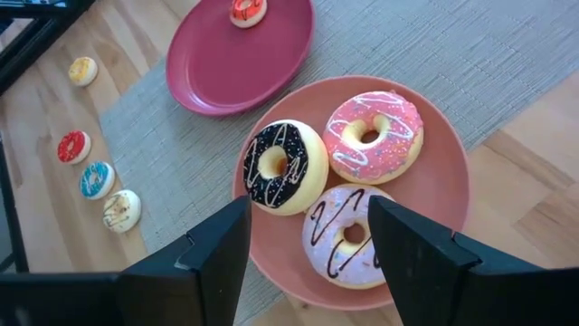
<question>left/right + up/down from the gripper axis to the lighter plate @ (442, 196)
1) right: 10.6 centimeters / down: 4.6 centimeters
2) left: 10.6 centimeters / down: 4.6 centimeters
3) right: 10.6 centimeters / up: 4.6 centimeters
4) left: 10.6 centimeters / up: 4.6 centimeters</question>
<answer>1)</answer>
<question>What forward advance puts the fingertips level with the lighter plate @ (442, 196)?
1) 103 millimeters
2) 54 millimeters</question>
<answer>1)</answer>
